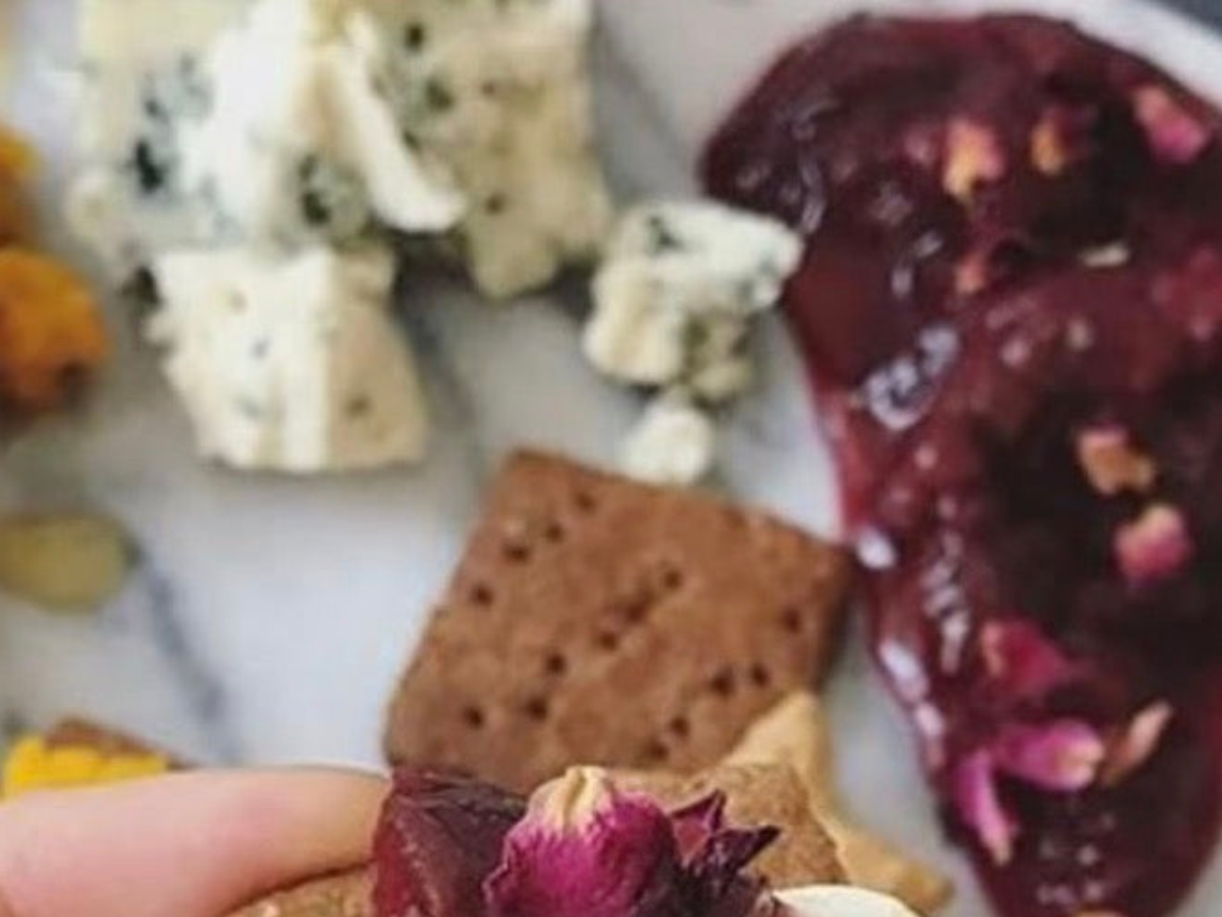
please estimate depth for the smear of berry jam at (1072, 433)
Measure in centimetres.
43.4 cm.
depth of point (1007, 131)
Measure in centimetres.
44.0 cm.
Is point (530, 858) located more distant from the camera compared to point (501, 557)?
No.
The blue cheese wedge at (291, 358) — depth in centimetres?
43.8 cm.
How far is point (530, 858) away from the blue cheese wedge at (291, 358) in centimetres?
12.8 cm.
